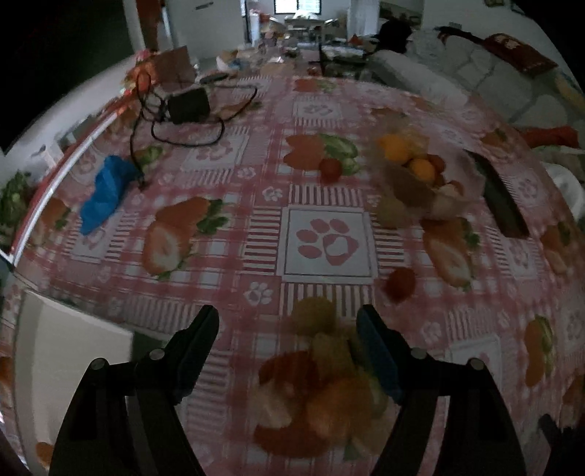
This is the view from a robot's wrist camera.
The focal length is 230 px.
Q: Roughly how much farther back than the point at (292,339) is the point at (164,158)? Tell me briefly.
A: 0.108 meters more distance.
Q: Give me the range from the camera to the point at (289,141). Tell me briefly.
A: The camera is 0.245 meters from the point at (289,141).
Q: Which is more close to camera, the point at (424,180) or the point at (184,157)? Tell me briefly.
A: The nearer one is the point at (424,180).
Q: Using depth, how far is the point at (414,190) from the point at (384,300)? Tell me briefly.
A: Around 0.094 meters.
